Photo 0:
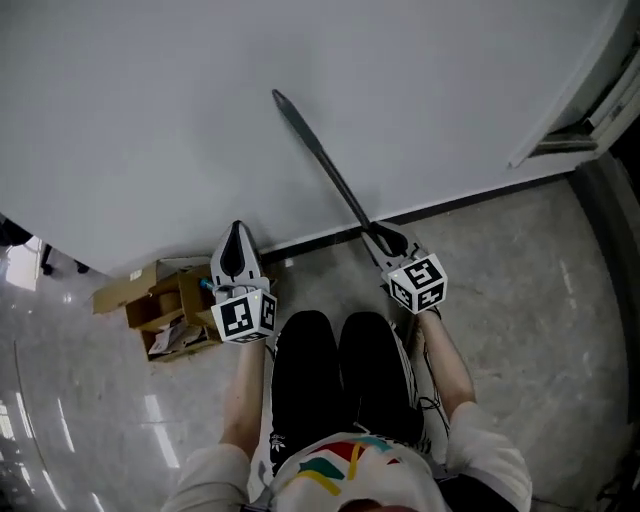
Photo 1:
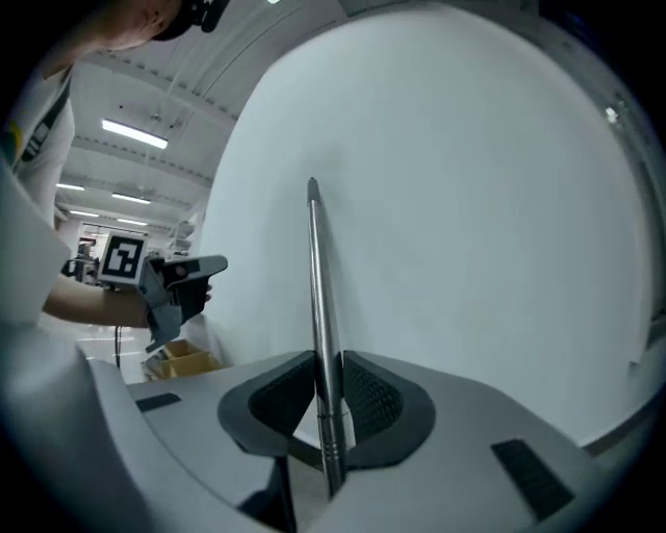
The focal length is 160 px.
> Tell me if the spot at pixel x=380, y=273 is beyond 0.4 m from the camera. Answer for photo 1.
No.
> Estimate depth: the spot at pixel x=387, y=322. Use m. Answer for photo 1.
0.21 m.
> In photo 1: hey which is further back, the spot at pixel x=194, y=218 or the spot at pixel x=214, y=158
The spot at pixel x=194, y=218.
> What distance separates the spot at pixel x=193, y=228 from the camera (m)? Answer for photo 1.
3.00 m.
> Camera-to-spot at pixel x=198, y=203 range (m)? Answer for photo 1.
3.17 m.
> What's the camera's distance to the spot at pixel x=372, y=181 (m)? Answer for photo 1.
0.25 m.
